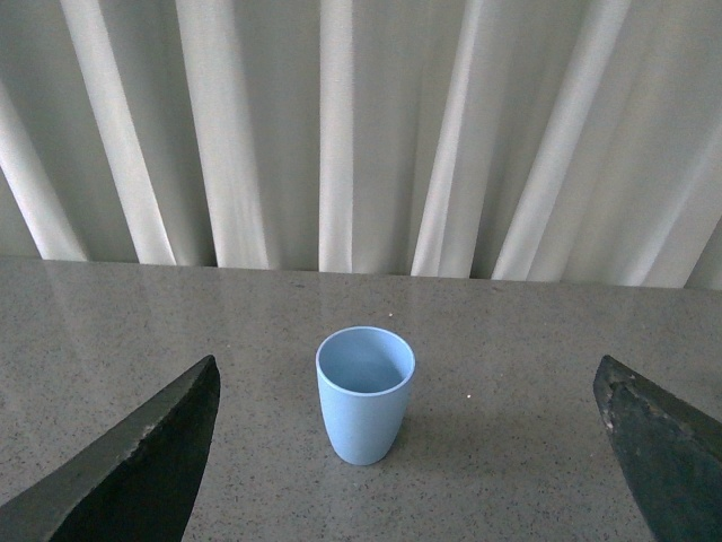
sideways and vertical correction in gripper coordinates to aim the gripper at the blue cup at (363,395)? left: 0.6 cm, then down: 16.2 cm
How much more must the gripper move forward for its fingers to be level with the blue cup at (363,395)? 15.7 cm
